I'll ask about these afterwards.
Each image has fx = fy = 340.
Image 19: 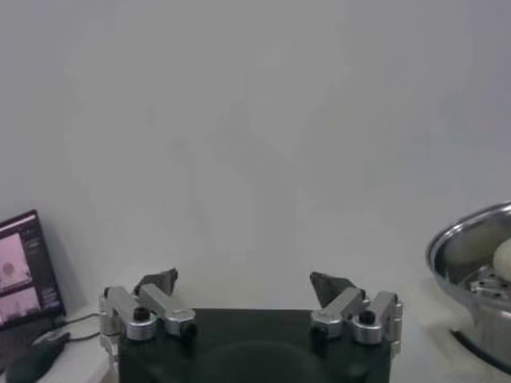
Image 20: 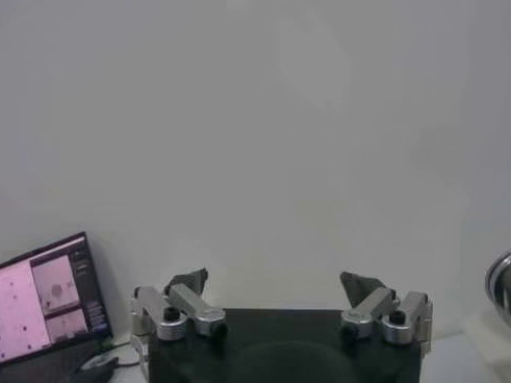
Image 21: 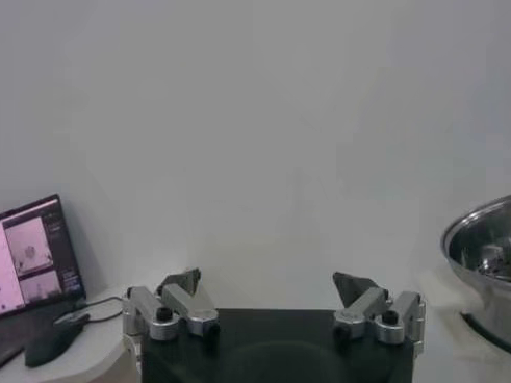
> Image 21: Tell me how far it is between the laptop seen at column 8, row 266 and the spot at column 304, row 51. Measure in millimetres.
866
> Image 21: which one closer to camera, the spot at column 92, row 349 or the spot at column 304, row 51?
spot at column 92, row 349
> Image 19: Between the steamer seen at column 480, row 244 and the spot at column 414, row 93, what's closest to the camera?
steamer seen at column 480, row 244
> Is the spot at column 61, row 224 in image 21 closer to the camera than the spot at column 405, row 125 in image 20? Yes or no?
No.
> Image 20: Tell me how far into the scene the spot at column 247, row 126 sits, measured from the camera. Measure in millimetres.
732
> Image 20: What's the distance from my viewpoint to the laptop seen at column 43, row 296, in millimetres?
846
